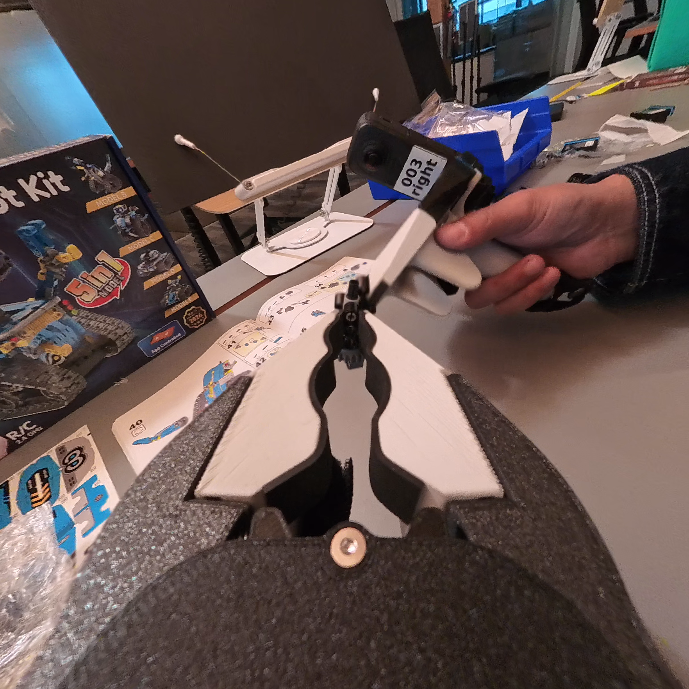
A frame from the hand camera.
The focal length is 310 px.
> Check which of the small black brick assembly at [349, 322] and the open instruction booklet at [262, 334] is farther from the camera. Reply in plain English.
When the small black brick assembly at [349, 322] and the open instruction booklet at [262, 334] are compared by camera distance, the farther is the open instruction booklet.
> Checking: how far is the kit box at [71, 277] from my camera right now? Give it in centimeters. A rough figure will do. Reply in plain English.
The kit box at [71, 277] sits 32 cm from the camera.
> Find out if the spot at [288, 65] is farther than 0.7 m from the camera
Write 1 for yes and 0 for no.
0
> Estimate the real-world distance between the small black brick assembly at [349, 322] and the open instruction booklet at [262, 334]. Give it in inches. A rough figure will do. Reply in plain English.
The small black brick assembly at [349, 322] and the open instruction booklet at [262, 334] sit about 10 in from each other.
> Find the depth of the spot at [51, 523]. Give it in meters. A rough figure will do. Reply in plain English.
In camera coordinates, the spot at [51, 523] has a depth of 0.22 m.
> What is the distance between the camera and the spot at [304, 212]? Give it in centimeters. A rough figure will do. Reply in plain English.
In camera coordinates, the spot at [304, 212] has a depth of 288 cm.
